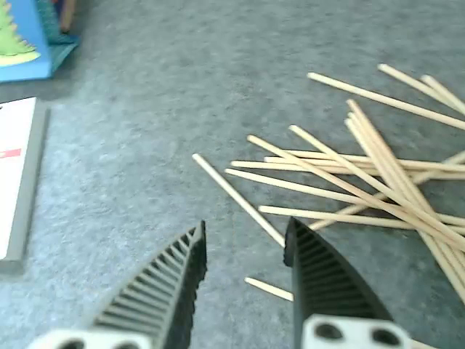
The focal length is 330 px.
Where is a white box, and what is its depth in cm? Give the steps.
Location: (23, 118)
Edge pixels: (23, 99), (23, 254)
Apparent span = 254 - 99 = 155 px
Physical span: about 17.9 cm
Depth = focal length * physical span / apparent span = 330 * 17.9 / 155 = 38.1 cm
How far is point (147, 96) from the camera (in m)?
0.367
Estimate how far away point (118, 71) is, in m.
0.390
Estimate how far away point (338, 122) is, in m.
0.296
